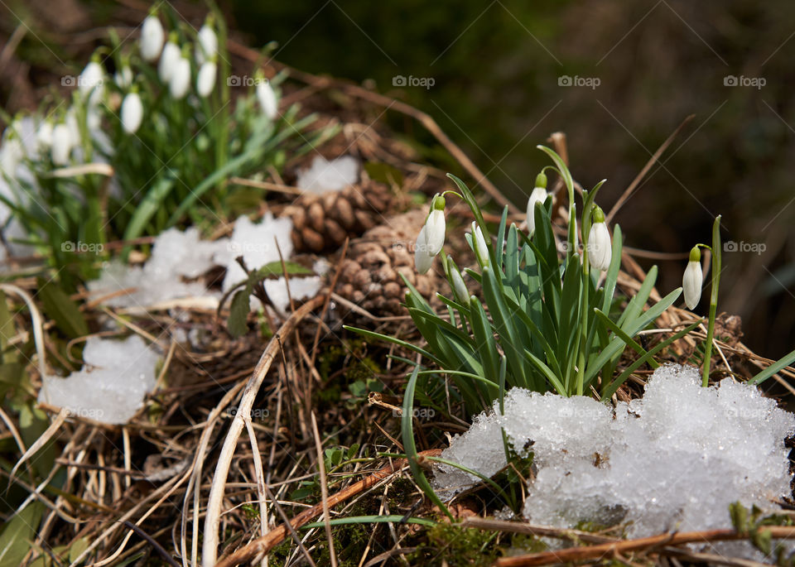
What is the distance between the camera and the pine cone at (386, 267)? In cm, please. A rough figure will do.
31 centimetres
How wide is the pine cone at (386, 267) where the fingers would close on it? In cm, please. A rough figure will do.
4 centimetres
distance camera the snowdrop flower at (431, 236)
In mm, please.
225 millimetres
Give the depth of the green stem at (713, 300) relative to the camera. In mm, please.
227 millimetres
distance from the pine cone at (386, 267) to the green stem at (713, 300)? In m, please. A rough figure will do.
0.13 metres
